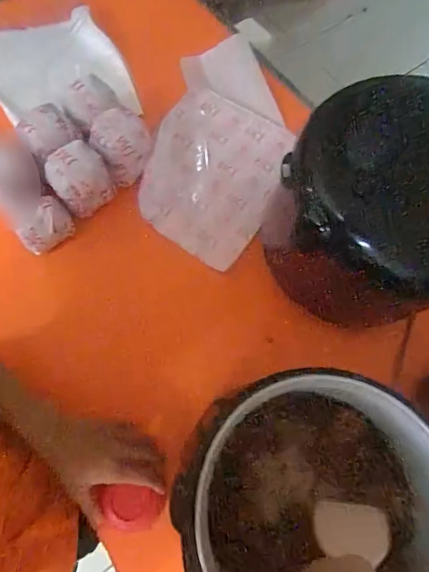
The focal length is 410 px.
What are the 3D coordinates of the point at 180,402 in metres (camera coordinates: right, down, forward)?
(-0.057, 0.182, 0.643)

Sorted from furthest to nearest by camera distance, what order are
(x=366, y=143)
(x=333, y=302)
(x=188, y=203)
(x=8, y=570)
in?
(x=188, y=203)
(x=333, y=302)
(x=366, y=143)
(x=8, y=570)

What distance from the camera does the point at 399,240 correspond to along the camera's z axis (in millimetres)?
546

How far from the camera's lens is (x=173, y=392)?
0.645 meters

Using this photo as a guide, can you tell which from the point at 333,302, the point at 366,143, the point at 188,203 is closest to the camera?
the point at 366,143

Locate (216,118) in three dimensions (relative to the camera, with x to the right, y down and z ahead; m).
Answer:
(0.000, -0.298, 0.716)

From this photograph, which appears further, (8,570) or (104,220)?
(104,220)

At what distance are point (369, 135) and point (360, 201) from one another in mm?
84

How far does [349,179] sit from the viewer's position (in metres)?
0.507

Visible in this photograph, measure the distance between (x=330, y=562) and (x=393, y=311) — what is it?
33.9cm

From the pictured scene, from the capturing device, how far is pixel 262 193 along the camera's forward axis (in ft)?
2.217

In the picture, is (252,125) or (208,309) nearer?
(208,309)

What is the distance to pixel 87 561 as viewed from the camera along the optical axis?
1.208 metres

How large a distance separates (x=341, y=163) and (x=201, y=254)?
0.802ft

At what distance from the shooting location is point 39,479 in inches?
16.96

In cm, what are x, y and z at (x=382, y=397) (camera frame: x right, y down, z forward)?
(15.2, 10.3, 39.8)

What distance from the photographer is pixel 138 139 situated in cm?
57.9

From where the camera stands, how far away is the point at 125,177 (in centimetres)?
61.9

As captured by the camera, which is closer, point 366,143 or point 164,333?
point 366,143

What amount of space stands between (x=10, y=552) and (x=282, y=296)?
45.4 centimetres

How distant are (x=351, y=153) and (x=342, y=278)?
17.5 centimetres

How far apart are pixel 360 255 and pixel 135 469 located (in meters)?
0.396

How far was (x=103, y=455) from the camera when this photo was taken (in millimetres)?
472
